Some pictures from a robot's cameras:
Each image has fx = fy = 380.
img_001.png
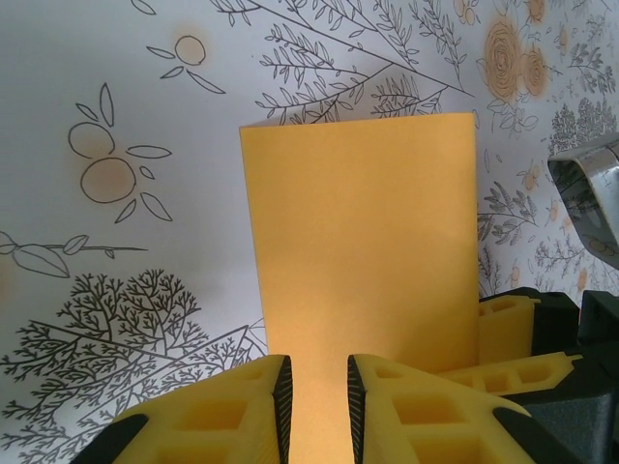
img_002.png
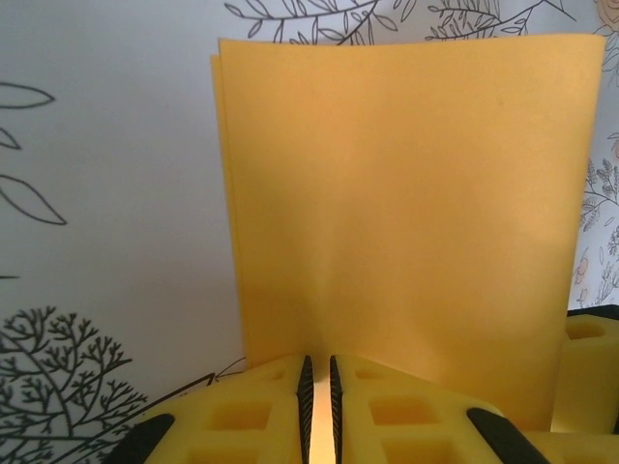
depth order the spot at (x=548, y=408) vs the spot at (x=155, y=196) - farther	The spot at (x=548, y=408).
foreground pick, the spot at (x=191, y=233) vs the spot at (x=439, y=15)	The spot at (x=191, y=233).
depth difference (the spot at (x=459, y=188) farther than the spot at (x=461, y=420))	1.2 inches.
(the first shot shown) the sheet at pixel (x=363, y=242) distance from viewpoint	5.1 inches.
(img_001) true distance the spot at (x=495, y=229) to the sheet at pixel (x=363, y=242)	5.0 inches.
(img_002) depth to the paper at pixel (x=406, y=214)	3.6 inches.
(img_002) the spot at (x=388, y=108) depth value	3.2 inches.
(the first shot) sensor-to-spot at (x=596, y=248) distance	5.6 inches.
